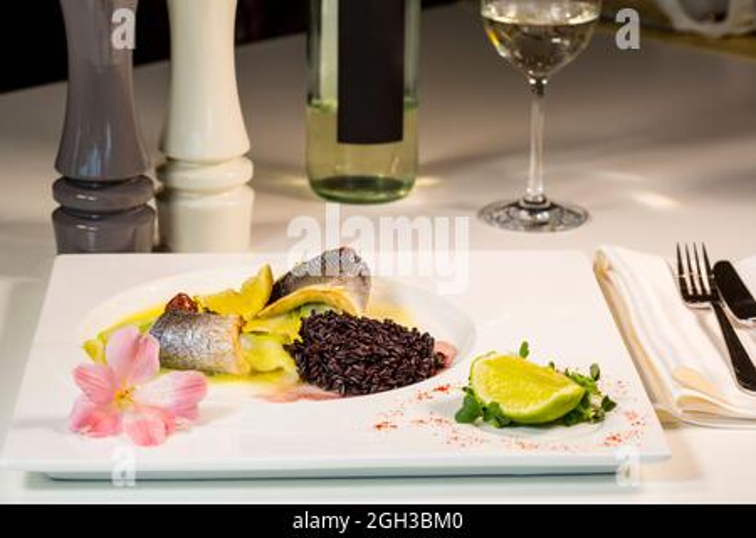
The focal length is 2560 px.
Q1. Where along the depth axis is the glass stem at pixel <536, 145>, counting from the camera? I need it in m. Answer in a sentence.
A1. The glass stem at pixel <536, 145> is at a depth of 1.679 meters.

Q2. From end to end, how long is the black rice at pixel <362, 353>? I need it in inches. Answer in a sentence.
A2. The maximum extent of the black rice at pixel <362, 353> is roughly 3.2 inches.

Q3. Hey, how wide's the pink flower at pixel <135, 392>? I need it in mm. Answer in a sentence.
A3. From the image, the width of the pink flower at pixel <135, 392> is estimated at 61 millimeters.

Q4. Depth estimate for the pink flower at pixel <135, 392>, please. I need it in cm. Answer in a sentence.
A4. The z-distance from the camera to the pink flower at pixel <135, 392> is 126.7 centimeters.

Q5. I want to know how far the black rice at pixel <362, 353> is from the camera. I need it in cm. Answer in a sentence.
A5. The range from the camera to the black rice at pixel <362, 353> is 131.9 centimeters.

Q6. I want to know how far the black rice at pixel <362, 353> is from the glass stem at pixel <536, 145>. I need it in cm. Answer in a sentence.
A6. The vector from the black rice at pixel <362, 353> to the glass stem at pixel <536, 145> has a length of 39.8 centimeters.

